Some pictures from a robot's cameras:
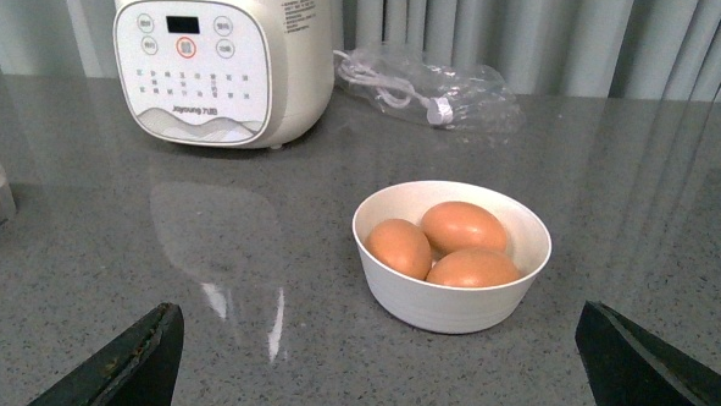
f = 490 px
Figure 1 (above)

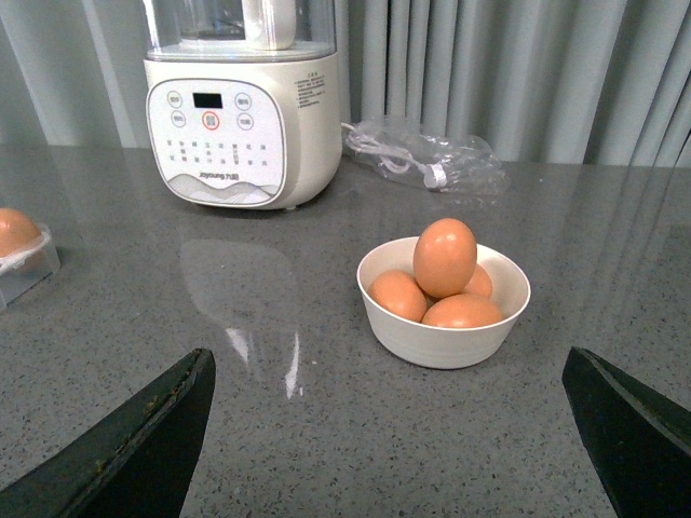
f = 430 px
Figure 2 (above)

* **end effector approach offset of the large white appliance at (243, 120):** 0.36 meters
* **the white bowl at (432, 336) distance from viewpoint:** 0.26 meters
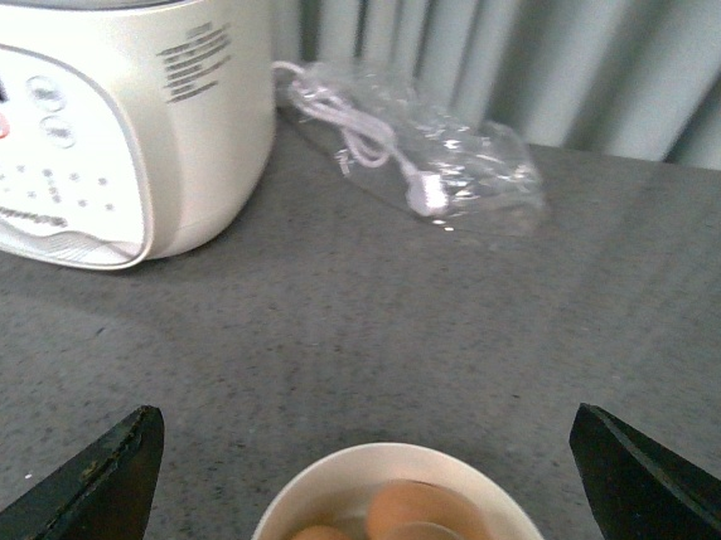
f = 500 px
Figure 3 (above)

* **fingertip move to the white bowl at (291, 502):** 0.02 meters left, then 0.10 meters down, then 0.06 meters forward
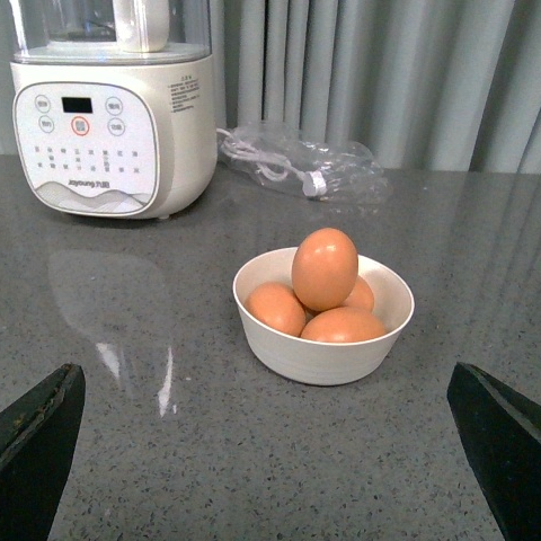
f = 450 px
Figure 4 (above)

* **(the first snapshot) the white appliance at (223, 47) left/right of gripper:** left
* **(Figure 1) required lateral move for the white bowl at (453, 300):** right
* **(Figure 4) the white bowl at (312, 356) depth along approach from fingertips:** 0.13 meters
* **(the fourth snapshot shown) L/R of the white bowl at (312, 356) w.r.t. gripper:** right
